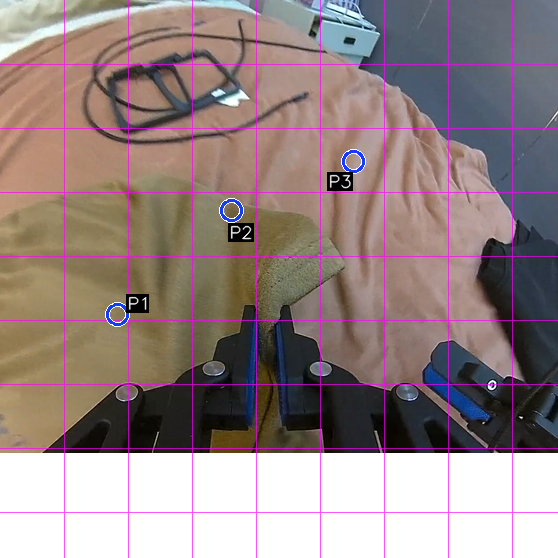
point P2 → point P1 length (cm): 10
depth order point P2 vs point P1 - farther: point P2
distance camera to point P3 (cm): 28
